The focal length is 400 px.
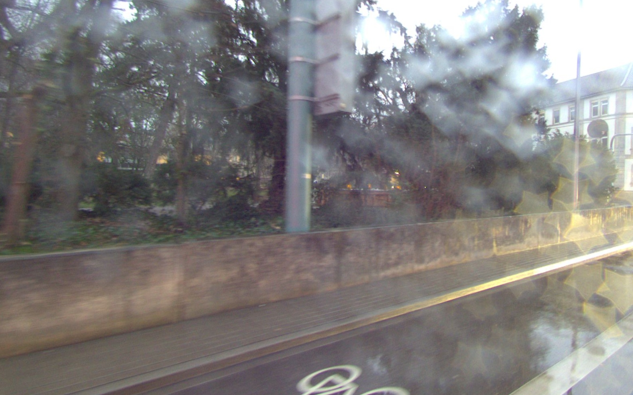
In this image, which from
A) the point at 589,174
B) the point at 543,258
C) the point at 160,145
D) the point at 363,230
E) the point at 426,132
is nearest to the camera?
the point at 543,258

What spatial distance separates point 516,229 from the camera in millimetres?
8567

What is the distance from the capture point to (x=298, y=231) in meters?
7.49

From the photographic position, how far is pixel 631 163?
42.2m

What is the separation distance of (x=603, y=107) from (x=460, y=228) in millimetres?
49533

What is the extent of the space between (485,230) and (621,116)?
47023mm

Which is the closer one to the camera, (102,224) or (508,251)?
(508,251)

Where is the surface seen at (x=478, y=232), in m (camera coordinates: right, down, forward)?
(3.14, 0.65, 7.63)

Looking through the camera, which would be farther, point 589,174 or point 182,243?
point 589,174

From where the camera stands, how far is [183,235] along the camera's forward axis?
771 centimetres

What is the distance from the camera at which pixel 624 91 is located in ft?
138

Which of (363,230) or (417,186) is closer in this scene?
(417,186)

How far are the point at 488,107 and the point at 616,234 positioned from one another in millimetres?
5643

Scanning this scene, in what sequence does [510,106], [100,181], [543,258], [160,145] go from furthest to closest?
1. [160,145]
2. [100,181]
3. [510,106]
4. [543,258]

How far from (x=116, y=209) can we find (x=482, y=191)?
10.8m

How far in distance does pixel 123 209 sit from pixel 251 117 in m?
5.61

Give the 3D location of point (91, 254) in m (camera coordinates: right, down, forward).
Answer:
(-3.02, 0.73, 5.55)

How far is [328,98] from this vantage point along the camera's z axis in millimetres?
11511

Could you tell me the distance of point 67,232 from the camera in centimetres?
885

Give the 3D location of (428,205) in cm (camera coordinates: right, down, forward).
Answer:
(247, 17, 874)

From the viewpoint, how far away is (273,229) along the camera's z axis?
23.6 ft

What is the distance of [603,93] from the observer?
44.6 meters

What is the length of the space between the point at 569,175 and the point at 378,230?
9603 millimetres
